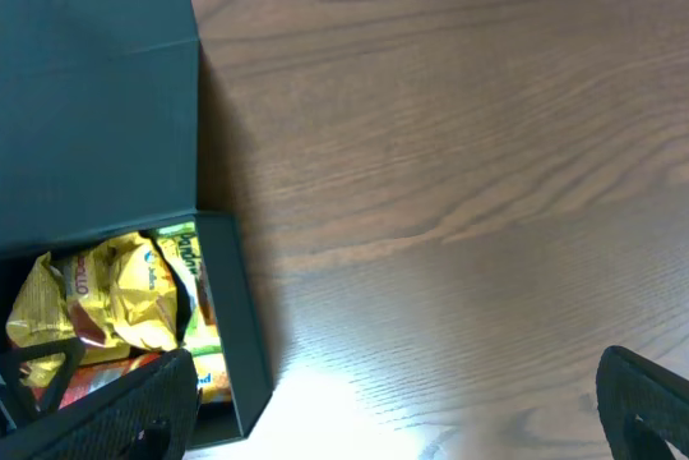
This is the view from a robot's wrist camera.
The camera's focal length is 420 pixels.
Relative to the hand, does the box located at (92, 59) fall on the left or right? -> left
In the wrist cam view, is the box up or down from where the gripper points, and by how much in inches? -> up: 2.2 in
Advance the TCP 9.1 in along its approach direction: would it remain short of the box? (yes/no) -> yes
Going 5 in along the direction the fingers point: short of the yellow Apollo snack packet located at (143, 288) still? (yes/no) -> yes
